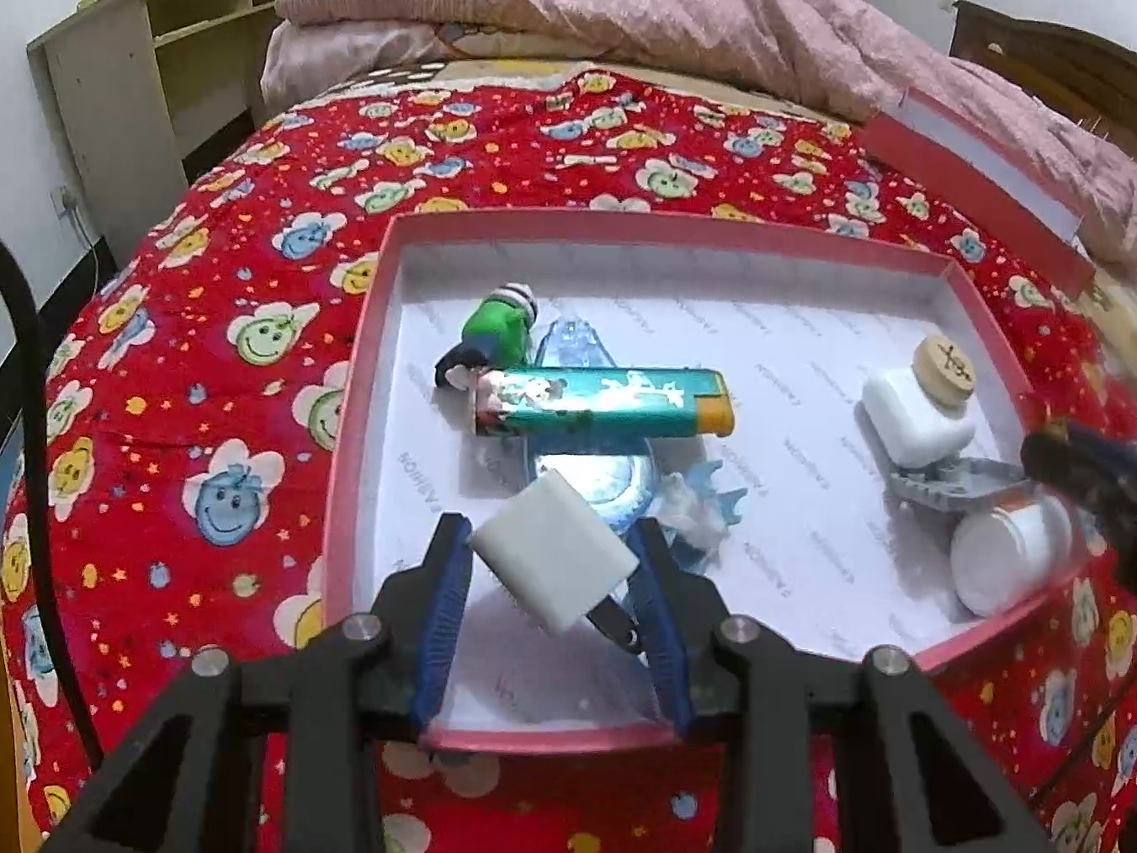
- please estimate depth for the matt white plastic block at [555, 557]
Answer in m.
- 0.10 metres
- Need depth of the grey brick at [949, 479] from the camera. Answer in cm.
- 14 centimetres
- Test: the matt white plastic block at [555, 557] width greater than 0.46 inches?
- yes
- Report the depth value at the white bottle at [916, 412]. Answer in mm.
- 158 millimetres
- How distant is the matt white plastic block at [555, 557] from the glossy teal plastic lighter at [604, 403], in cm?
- 6 centimetres
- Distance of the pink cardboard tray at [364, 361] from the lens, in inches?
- 6 inches
